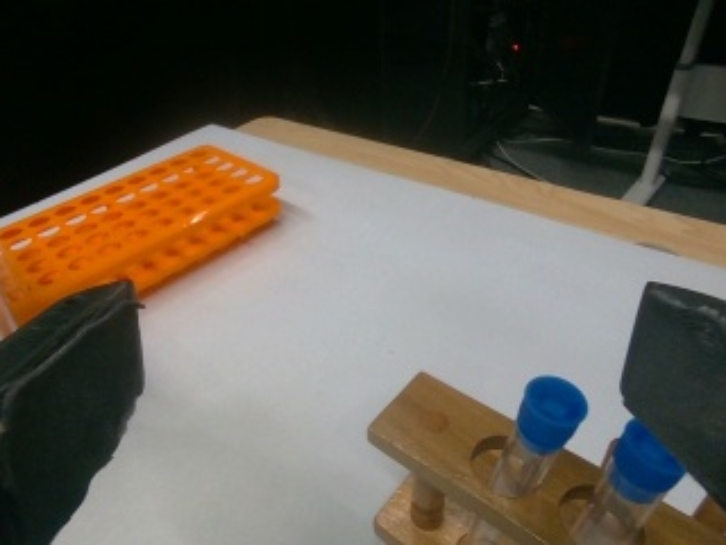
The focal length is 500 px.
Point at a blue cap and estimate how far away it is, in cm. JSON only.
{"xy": [552, 409], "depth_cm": 13.5}
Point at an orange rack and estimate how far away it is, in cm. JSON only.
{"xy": [132, 232], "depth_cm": 38.1}
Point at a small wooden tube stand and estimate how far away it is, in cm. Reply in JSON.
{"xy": [436, 430], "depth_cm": 17.5}
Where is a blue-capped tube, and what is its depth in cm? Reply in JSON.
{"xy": [643, 471], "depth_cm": 12.3}
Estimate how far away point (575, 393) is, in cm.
13.5
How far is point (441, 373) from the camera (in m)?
0.304
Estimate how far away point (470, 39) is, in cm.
156.5
